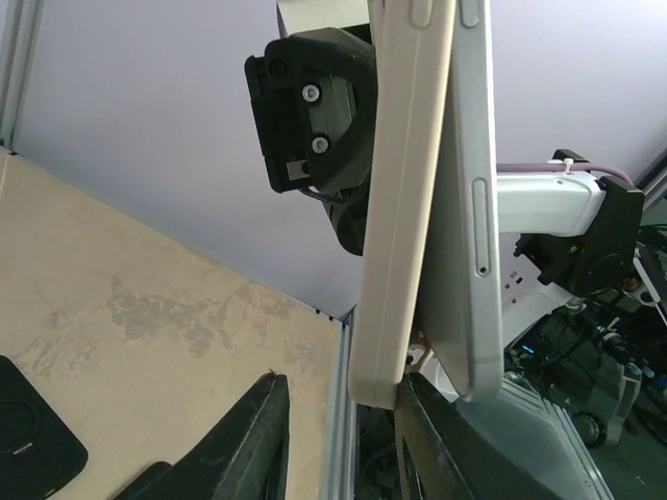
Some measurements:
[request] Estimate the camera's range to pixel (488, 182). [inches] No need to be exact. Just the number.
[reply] 3
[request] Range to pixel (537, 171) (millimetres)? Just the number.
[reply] 372
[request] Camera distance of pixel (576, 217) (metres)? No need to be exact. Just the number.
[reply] 0.36
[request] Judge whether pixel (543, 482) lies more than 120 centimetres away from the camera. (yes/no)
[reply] no
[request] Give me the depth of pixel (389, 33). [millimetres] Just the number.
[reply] 72
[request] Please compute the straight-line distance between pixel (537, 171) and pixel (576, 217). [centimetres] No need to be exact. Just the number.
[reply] 5
